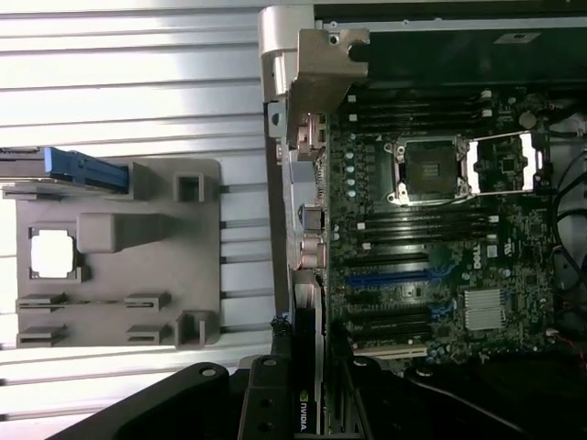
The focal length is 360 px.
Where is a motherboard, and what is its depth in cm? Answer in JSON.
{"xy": [437, 182], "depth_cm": 39.9}
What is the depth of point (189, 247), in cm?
40.3
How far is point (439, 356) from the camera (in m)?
0.41
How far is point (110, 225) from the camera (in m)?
0.26
